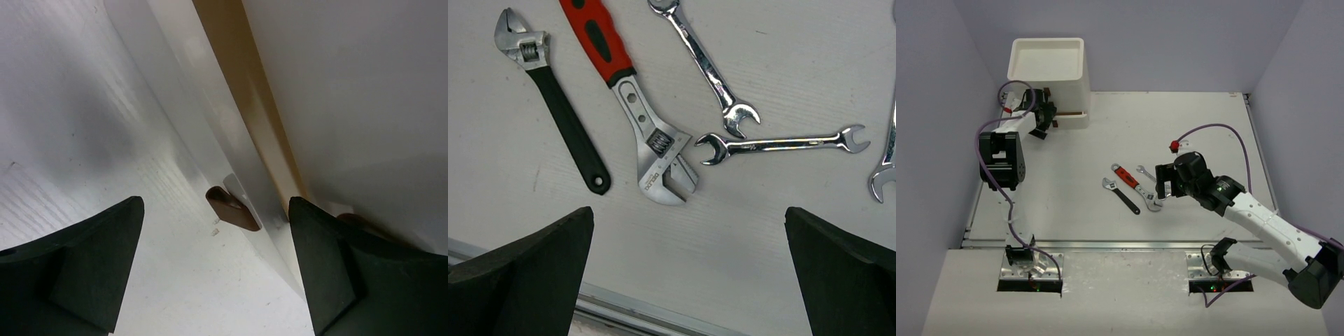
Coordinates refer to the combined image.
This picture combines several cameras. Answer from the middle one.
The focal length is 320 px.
**Question:** gripper has to go right for the red wrench at (600, 38)? Reply YES or NO.
**Answer:** NO

**Question:** how far ahead along the gripper direction is the red wrench at (600, 38)
**Answer:** 0.186 m

